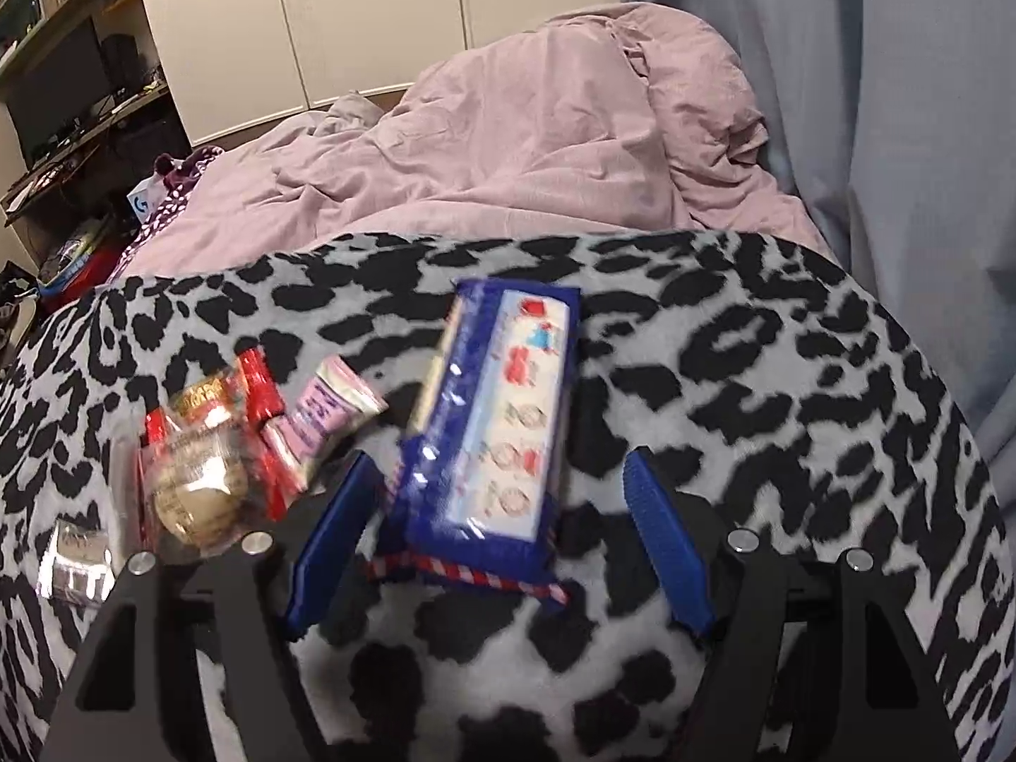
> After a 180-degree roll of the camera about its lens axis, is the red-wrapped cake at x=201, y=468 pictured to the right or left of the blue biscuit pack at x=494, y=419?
right
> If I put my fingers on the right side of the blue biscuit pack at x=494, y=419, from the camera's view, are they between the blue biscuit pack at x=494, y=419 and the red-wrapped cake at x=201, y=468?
no
